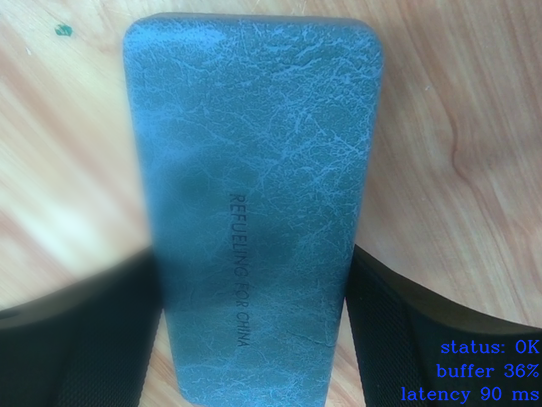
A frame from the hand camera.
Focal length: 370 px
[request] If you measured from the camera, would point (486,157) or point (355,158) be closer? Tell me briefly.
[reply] Point (355,158) is closest.
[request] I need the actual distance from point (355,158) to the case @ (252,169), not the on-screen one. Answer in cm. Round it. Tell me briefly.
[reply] 3 cm or so.
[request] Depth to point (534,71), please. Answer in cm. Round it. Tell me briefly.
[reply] It's roughly 11 cm from the lens.
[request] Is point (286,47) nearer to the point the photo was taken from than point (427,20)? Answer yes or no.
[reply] Yes.
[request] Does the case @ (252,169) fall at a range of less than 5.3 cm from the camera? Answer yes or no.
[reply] No.
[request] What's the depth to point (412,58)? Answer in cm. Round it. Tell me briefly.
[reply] About 11 cm.
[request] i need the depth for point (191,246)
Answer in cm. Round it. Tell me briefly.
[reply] Its depth is about 11 cm.
